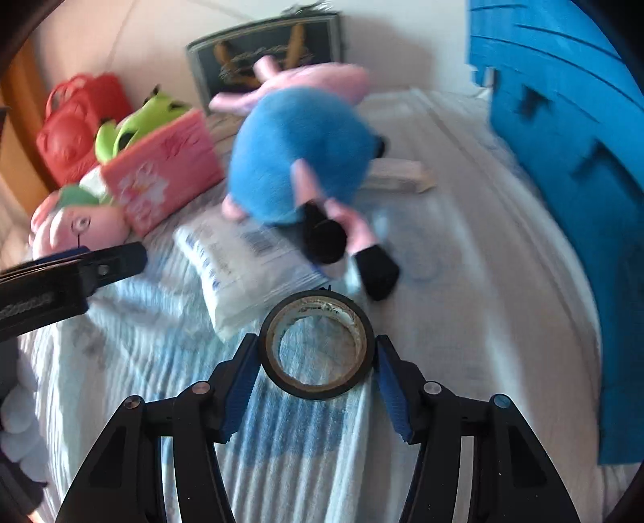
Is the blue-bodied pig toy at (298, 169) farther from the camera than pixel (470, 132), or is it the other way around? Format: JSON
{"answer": "pixel (470, 132)"}
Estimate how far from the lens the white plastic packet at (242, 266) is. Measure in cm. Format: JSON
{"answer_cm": 14}
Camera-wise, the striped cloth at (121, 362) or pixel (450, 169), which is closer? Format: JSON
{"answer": "striped cloth at (121, 362)"}
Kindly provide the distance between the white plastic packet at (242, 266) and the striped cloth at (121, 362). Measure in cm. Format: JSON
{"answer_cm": 13}
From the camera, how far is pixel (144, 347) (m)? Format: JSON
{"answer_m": 0.14}
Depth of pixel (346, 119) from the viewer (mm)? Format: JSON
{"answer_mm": 138}
